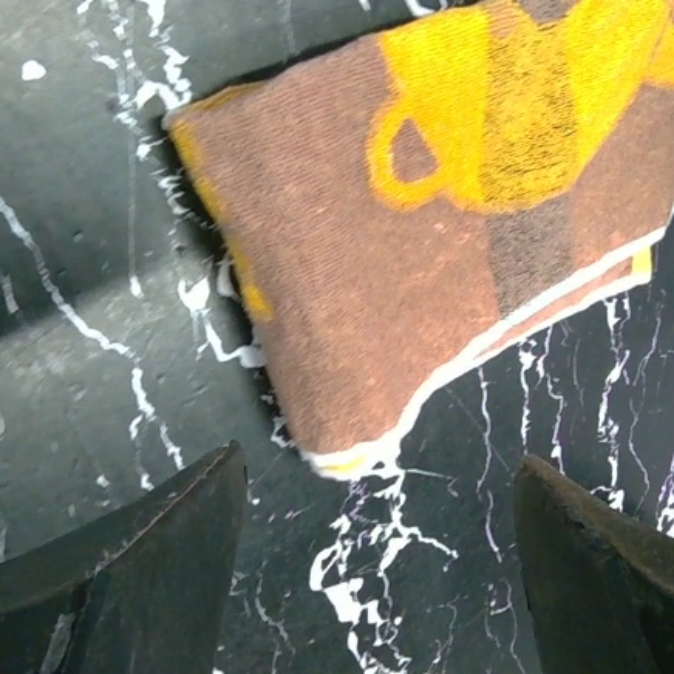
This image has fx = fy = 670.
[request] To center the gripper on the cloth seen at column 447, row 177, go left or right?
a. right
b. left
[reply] a
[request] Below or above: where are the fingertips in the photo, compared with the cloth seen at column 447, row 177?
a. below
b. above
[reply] a
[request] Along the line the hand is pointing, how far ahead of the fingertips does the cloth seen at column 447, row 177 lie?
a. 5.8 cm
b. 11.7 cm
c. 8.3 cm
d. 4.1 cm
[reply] b
